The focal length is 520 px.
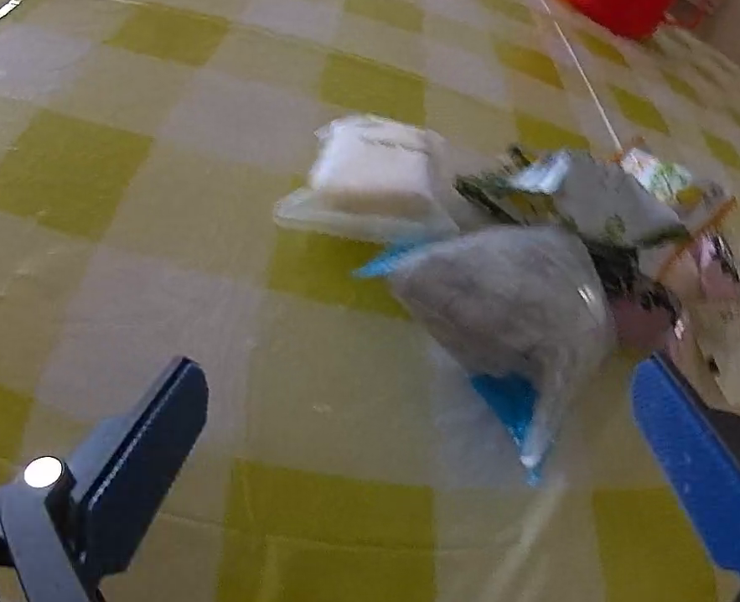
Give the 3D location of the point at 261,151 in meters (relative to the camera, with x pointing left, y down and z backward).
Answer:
(0.044, -0.058, -0.197)

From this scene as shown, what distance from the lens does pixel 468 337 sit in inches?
5.52

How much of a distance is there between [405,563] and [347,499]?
24mm

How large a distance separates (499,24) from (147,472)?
1.321 feet

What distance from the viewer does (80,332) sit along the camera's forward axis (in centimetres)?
13.3

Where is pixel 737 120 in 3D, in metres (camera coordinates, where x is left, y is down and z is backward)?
(-0.424, -0.195, -0.460)

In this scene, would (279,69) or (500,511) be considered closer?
(500,511)

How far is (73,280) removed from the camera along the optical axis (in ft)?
0.462

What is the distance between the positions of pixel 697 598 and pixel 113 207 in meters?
0.246

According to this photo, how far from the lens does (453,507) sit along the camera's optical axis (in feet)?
0.459

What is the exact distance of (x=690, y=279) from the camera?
0.214 metres

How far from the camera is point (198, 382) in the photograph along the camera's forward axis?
110 millimetres

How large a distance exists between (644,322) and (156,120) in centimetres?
21.0

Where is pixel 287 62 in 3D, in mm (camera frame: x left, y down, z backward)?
(44, -118, -239)

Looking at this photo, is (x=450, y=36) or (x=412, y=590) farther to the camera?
(x=450, y=36)

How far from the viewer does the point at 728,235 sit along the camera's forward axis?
0.290m

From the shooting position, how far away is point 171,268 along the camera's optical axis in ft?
0.510

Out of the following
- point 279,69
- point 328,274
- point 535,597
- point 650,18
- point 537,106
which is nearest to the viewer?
point 535,597

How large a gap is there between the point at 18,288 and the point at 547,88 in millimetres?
331

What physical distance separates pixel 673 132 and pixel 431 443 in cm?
35.9

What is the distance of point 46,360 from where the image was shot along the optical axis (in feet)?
0.410

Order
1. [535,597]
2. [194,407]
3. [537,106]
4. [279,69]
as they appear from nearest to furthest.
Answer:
[194,407] → [535,597] → [279,69] → [537,106]

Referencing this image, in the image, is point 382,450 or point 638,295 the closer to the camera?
point 382,450
